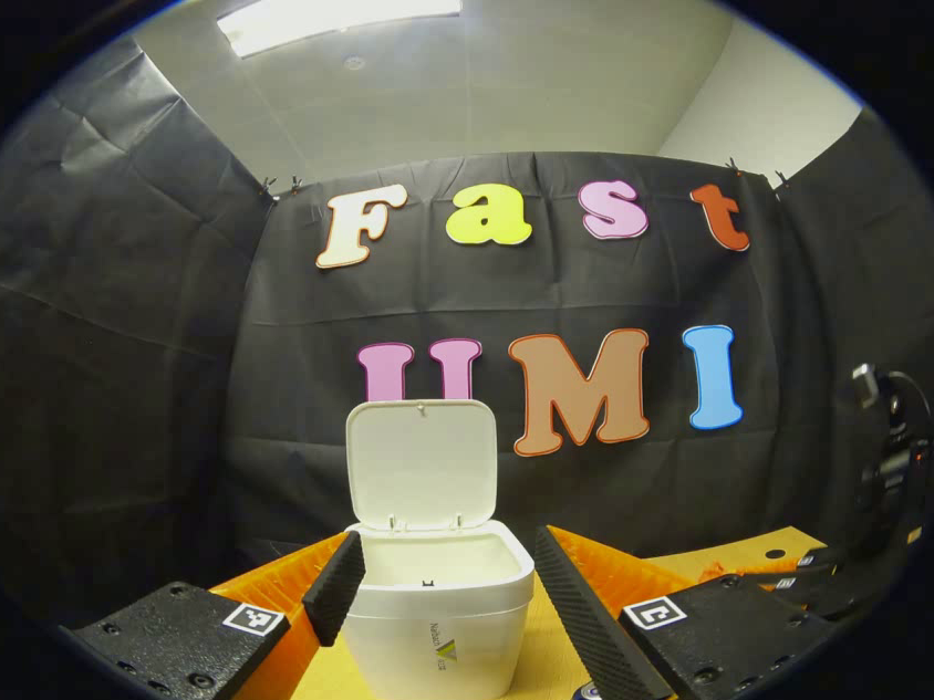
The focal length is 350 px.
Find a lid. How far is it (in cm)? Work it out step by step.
Pixel: (419, 441)
Edges: (348, 465), (496, 465)
Apparent span = 496 - 348 = 148 px
True span ~ 18.9 cm
Distance from the camera = focal length * true span / apparent span = 350 * 18.9 / 148 = 44.7 cm
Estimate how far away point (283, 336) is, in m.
0.890
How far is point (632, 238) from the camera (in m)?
0.750
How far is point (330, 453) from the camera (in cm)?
83.4
